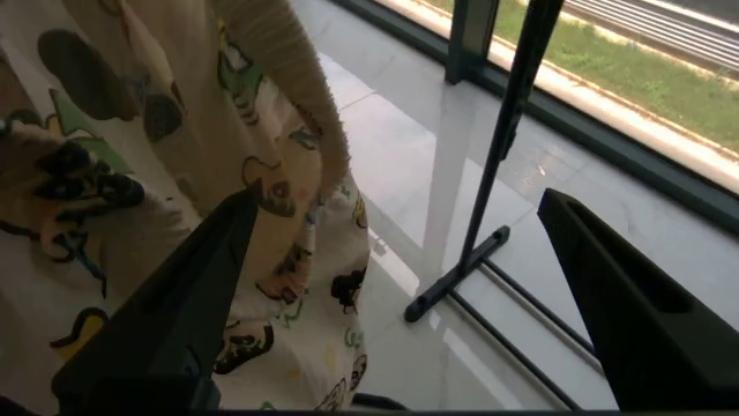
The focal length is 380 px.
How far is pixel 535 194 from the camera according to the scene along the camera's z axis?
102.7cm

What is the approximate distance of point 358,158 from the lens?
1.123m
